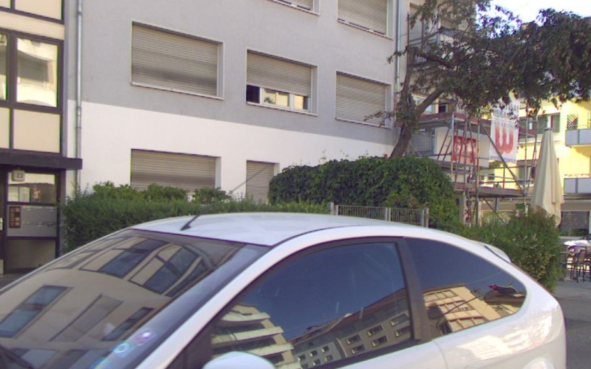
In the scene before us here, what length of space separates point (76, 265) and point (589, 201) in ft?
136

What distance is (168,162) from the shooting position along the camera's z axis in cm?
1528

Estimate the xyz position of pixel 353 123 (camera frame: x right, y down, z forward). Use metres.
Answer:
(1.73, -1.76, 19.75)

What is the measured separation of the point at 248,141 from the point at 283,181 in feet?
13.1

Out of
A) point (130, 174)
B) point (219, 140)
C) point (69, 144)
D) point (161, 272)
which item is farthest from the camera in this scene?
point (219, 140)

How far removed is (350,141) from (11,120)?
1017cm

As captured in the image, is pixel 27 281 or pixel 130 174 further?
pixel 130 174

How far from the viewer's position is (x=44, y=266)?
9.77ft

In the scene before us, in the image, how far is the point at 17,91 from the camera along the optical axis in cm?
1497

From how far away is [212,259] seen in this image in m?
2.35

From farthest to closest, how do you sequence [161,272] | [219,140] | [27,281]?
[219,140] > [27,281] > [161,272]

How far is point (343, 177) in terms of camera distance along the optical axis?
39.3 ft

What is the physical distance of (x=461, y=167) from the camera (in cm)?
2344

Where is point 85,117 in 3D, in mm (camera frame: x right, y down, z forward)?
(-4577, -1403, 13577)

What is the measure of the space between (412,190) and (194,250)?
8580mm

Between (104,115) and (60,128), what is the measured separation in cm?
102

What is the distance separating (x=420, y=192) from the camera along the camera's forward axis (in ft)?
35.2

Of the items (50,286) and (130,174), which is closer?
(50,286)

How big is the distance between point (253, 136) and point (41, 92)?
540 centimetres

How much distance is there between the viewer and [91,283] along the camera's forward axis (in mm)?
2611

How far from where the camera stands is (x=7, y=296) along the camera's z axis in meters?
2.72

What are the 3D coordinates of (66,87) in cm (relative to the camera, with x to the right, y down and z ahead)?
(-494, -200, 1340)

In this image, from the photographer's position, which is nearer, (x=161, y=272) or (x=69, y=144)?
(x=161, y=272)
